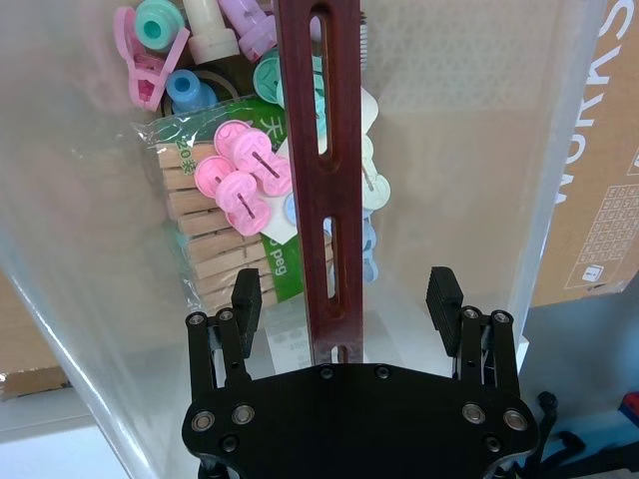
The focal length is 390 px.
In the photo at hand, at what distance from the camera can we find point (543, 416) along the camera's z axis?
1.478 metres

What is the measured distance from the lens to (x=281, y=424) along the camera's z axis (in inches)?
4.22

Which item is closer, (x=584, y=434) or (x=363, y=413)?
(x=363, y=413)

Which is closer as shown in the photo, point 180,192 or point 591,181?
point 180,192

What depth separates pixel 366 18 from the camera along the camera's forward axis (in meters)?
0.244

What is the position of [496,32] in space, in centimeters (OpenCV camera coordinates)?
(12.7, -14.8, 27.6)

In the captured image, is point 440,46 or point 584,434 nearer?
point 440,46

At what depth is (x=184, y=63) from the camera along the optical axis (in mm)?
221

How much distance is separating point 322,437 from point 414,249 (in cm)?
26.5

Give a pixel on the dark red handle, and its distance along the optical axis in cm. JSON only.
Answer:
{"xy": [319, 180], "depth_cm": 10.7}

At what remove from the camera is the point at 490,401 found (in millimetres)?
112

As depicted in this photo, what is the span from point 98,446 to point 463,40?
16.87 inches

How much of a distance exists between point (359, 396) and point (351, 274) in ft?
0.119

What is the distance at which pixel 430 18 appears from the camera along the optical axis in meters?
0.258

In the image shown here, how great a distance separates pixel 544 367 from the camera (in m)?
1.424

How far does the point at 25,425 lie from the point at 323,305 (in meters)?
0.330

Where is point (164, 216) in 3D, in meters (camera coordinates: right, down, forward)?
(-0.107, -0.017, 0.272)

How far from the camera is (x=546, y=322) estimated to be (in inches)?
51.57
